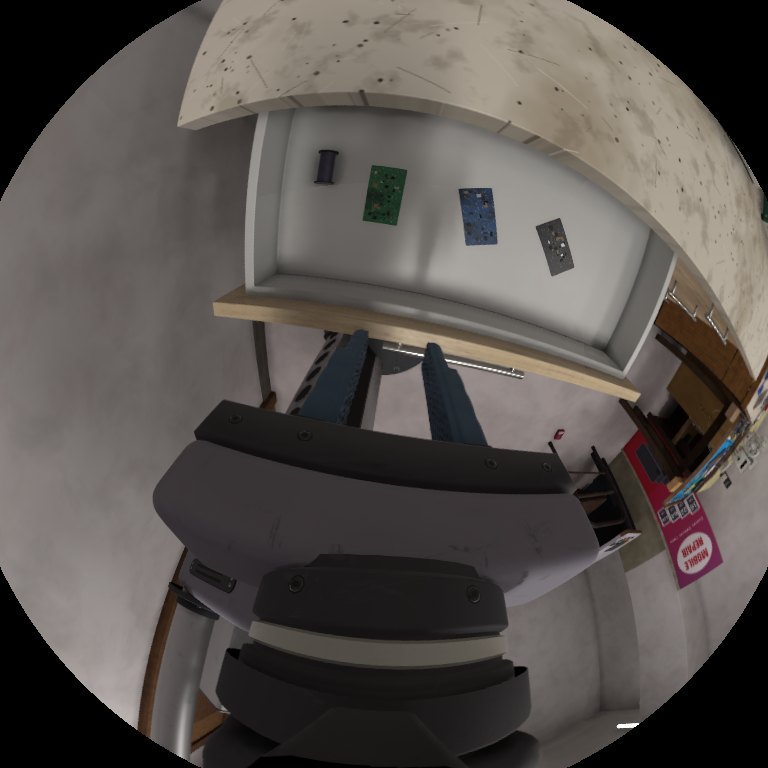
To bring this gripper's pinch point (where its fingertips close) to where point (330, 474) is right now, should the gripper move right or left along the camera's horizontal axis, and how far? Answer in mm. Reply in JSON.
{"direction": "left", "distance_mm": 24}

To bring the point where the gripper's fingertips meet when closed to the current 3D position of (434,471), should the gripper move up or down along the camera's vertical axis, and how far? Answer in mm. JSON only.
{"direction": "down", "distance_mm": 53}

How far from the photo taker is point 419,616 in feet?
0.09

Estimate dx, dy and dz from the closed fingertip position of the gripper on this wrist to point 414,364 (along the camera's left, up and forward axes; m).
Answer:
(-0.122, 0.057, 0.896)

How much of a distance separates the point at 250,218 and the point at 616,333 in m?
0.52

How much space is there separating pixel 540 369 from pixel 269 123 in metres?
0.40

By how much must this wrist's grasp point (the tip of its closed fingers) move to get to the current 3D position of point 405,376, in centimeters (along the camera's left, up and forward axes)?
(-9.1, 0.7, 99.2)

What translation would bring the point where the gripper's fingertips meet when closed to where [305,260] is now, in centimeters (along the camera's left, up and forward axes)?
(10.8, 12.6, 7.8)

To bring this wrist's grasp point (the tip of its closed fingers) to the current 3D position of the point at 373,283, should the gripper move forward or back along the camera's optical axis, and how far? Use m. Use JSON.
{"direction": "forward", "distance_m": 0.092}

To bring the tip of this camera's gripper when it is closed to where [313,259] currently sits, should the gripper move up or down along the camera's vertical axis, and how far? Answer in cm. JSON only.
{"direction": "up", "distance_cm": 12.6}

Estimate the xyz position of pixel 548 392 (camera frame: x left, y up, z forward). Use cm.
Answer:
(-88.1, -4.5, 117.8)

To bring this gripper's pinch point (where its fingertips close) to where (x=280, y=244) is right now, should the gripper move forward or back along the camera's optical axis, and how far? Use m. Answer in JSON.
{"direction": "forward", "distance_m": 0.066}

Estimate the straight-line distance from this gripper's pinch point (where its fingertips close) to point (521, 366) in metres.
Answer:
0.15

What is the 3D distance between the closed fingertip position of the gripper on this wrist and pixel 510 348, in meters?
0.13

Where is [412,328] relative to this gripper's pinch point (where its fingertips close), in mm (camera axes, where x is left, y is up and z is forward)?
(-18, 25, 34)

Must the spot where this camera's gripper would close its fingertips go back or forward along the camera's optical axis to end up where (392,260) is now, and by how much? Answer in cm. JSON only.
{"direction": "forward", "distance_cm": 7.3}

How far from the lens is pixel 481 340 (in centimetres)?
25.0

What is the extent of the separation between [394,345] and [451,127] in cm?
28.1

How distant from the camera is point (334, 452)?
69 mm

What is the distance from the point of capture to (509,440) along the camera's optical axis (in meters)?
1.41
